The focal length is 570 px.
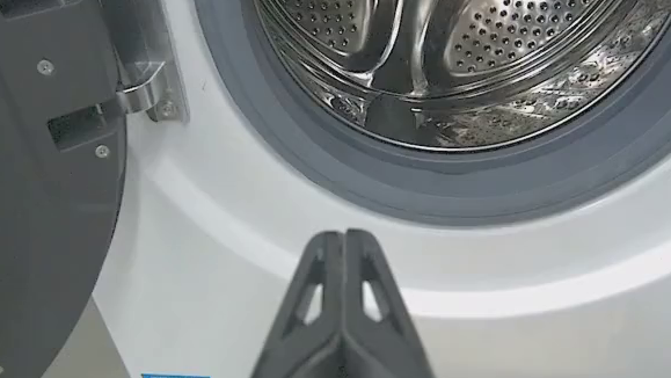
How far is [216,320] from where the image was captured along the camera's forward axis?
48.2cm

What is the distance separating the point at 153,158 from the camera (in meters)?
0.40

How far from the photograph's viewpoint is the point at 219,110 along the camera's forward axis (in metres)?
0.39

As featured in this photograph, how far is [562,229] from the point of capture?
414 millimetres

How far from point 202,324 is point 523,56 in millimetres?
501

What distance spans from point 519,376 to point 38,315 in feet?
1.25

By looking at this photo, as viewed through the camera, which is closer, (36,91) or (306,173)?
(36,91)

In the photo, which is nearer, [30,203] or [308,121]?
[30,203]

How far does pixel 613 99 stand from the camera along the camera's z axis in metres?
0.41

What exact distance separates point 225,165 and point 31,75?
0.15 meters

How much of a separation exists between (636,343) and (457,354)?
14.8 cm

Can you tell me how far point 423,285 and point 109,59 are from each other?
28.4cm

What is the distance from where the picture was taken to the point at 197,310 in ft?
1.56

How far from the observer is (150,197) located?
40.9 cm

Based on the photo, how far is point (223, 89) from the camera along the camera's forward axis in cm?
37.9

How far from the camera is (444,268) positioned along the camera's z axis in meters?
0.45

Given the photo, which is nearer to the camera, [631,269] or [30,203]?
[30,203]

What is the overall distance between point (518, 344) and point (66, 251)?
0.35m

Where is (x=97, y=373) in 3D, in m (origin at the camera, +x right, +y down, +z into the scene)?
(-0.303, 0.235, 0.712)

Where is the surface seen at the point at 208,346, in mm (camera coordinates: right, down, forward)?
(-117, 141, 505)

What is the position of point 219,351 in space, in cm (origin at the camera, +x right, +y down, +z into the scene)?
(-10.7, 14.7, 50.7)
